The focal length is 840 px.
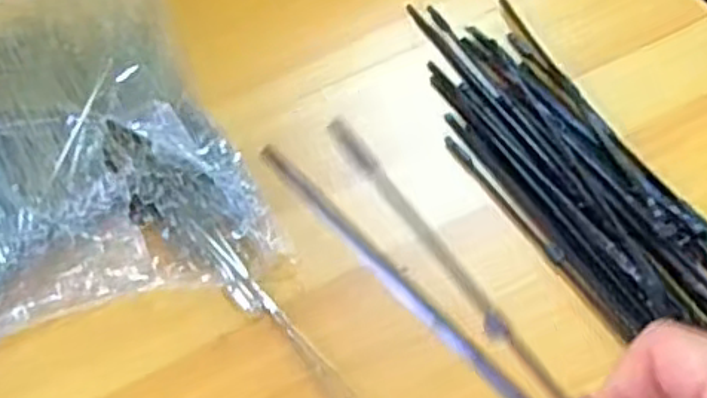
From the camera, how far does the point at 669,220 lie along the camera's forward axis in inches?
15.44

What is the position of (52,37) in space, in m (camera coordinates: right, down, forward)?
(-0.182, -0.098, 0.516)

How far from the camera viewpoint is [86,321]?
41.0cm

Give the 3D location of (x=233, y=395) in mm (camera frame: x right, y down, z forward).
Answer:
(-55, 90, 389)

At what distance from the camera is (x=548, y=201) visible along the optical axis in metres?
0.41

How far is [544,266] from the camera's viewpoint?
1.324 ft

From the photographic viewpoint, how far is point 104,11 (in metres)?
0.53

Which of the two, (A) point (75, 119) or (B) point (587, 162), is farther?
(A) point (75, 119)

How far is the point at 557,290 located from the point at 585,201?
46mm

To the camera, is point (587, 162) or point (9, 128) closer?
point (587, 162)

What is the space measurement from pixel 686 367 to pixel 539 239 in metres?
0.16

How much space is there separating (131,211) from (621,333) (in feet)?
0.81

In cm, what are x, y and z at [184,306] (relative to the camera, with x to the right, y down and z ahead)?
(-8.2, 5.2, 41.2)

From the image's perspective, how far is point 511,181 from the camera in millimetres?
428

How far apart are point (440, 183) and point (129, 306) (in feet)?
0.55

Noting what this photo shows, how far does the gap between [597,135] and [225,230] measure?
0.20 m

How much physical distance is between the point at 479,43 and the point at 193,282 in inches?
8.32

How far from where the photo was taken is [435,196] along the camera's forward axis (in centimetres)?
43.8

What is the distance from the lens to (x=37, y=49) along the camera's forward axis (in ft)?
1.67

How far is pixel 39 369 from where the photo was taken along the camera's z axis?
405mm
